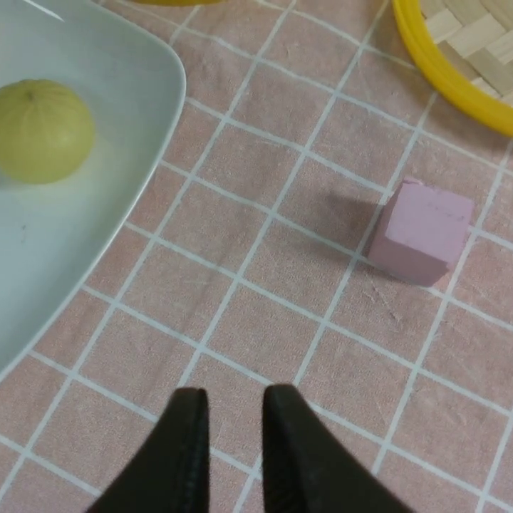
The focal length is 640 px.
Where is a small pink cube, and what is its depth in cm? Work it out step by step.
Pixel: (422, 229)
Opposite edges: (404, 279), (438, 189)
Size in pixels = √((438 − 404)² + (279 − 189)²) = 96 px
True size ≈ 4.7 cm
Depth = focal length × true size / size in pixels = 640 × 4.7 / 96 = 31.3 cm
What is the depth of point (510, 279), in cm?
32.8
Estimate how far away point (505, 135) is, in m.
0.355
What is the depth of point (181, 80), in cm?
33.6
